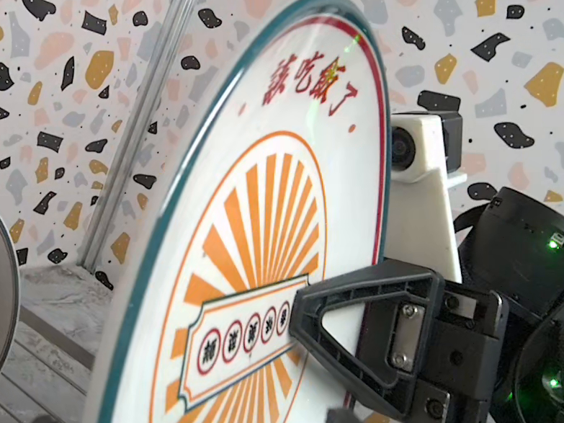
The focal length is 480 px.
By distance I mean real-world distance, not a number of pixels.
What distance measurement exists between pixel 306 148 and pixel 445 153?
109mm

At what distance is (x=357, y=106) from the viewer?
0.199m

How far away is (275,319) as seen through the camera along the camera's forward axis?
0.190 meters

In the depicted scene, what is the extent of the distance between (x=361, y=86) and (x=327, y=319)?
3.74 inches

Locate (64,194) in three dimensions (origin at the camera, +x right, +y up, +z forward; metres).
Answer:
(-0.379, 0.027, 0.785)

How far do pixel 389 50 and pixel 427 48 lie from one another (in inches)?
2.12

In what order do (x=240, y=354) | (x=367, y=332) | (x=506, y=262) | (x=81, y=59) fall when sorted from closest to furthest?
(x=240, y=354), (x=367, y=332), (x=506, y=262), (x=81, y=59)

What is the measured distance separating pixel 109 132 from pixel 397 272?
0.700 meters

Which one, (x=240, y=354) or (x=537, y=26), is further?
(x=537, y=26)

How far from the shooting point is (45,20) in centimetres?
60.4

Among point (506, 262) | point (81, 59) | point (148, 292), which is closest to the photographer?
point (148, 292)

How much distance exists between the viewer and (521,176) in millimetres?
741

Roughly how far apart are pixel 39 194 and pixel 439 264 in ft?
2.163

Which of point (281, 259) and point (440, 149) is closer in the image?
point (281, 259)

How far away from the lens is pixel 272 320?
0.188 m

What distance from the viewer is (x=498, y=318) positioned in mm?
249

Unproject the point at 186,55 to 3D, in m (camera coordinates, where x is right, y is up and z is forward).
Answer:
(-0.178, 0.269, 0.854)

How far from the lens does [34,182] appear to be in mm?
711

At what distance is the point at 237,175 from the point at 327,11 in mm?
53

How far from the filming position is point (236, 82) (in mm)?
100

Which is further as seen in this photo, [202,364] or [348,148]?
[348,148]

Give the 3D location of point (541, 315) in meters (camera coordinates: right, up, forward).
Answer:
(0.145, -0.054, 0.320)

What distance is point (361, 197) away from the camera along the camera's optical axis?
23.1cm
